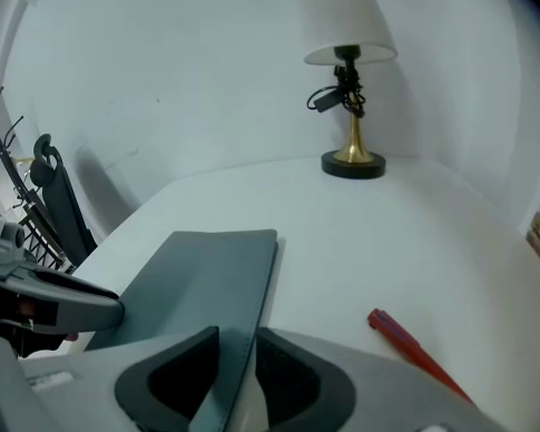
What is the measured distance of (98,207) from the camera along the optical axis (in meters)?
0.690

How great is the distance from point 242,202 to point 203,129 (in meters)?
0.302

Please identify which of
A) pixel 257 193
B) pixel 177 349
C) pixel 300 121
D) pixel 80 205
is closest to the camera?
pixel 177 349

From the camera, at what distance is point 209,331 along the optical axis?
0.083 metres

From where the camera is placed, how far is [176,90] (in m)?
0.380

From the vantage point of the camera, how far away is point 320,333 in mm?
105

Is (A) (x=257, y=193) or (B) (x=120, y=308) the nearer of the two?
(B) (x=120, y=308)

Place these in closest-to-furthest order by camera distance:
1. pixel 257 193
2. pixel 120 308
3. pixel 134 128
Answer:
1. pixel 120 308
2. pixel 257 193
3. pixel 134 128

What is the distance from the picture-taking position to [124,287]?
0.503 ft

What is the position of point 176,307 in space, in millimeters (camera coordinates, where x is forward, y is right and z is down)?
(118, -80, 79)

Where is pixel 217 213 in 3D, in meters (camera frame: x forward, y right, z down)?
(0.274, -0.087, -0.006)

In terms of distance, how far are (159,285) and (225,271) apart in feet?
0.230

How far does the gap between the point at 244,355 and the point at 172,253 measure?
13.7 cm

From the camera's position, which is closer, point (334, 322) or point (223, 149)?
point (334, 322)

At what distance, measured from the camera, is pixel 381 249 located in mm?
164

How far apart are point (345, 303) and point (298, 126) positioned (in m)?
0.410

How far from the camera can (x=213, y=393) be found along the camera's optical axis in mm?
76

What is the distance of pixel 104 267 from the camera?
7.51 inches

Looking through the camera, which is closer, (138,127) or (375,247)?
(375,247)

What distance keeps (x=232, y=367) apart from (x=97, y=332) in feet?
0.503

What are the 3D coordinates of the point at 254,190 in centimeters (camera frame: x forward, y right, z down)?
(32.4, -2.9, -4.8)

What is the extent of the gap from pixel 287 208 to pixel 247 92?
1.078 feet

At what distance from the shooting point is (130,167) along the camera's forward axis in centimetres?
52.9
